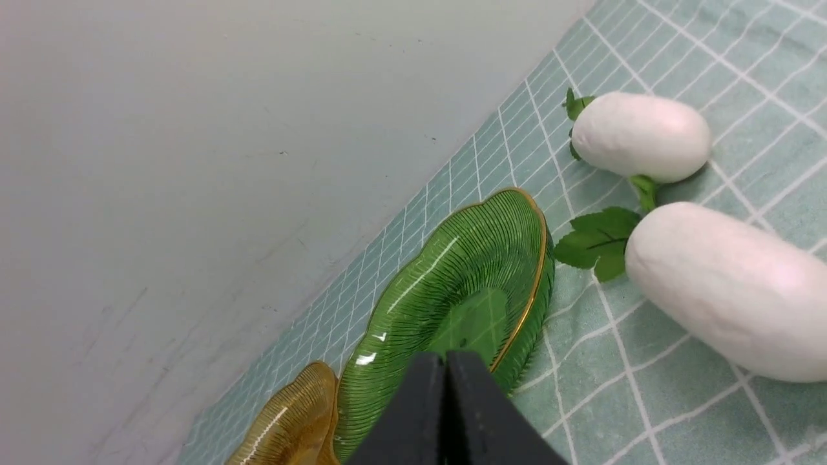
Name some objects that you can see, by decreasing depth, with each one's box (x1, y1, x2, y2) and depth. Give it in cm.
1. brown scalloped bowl: [226, 361, 339, 465], 62.8 cm
2. green leaf-shaped dish: [334, 189, 554, 462], 50.8 cm
3. white radish: [571, 92, 712, 183], 35.2 cm
4. white radish: [625, 202, 827, 382], 22.7 cm

